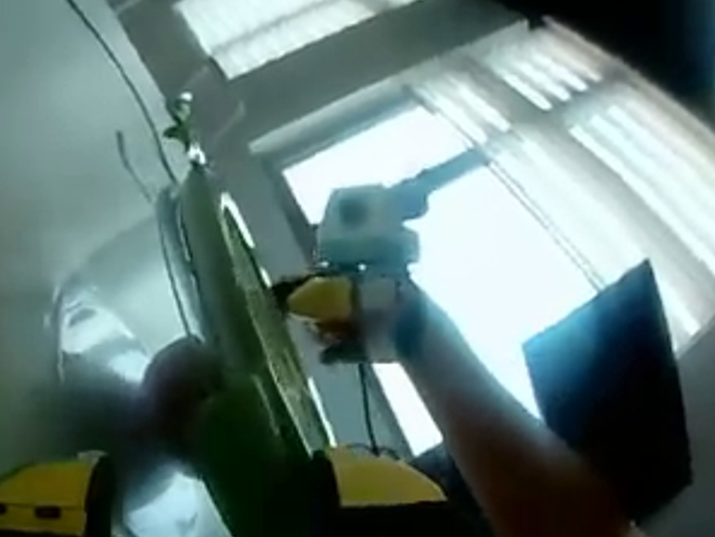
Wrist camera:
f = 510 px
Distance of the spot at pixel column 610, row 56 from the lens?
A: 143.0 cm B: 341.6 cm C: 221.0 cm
C: 221.0 cm
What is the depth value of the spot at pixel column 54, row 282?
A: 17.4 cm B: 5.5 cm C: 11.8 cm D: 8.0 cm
A: 17.4 cm
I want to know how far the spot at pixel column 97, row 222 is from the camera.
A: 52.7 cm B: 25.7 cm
B: 25.7 cm
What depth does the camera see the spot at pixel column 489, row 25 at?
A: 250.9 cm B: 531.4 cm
A: 250.9 cm
